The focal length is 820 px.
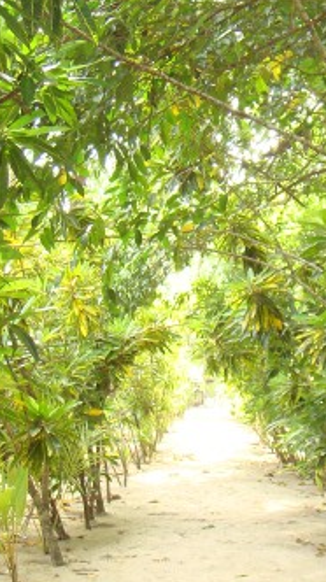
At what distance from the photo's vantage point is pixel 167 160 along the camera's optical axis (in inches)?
159

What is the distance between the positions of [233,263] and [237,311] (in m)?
0.55

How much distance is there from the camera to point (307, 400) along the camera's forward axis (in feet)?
20.1

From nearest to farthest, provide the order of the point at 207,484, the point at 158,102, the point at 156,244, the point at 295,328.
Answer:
the point at 158,102 < the point at 156,244 < the point at 295,328 < the point at 207,484

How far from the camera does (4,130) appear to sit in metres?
2.04

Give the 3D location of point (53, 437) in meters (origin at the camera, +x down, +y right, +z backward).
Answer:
(0.85, -0.64, -4.89)

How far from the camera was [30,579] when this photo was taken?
558 centimetres

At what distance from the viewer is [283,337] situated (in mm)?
6310

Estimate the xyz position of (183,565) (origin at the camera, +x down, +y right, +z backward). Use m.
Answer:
(1.95, 0.15, -5.97)

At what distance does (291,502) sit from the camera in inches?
354

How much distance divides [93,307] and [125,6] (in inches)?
162

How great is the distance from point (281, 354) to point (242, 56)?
13.0ft

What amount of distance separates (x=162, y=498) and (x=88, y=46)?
821cm

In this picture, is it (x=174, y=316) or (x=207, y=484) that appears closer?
(x=174, y=316)

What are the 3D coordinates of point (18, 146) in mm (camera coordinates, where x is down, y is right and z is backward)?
(-370, -368, -2087)

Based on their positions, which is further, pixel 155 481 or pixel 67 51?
pixel 155 481

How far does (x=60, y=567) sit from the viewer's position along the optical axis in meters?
6.05

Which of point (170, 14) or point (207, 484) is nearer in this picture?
point (170, 14)

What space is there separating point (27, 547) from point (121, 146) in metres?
4.74

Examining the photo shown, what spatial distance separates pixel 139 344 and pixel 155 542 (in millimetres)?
1655

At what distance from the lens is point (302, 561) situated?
19.1 feet

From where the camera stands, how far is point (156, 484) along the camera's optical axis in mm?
11537

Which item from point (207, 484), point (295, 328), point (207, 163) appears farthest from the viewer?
point (207, 484)
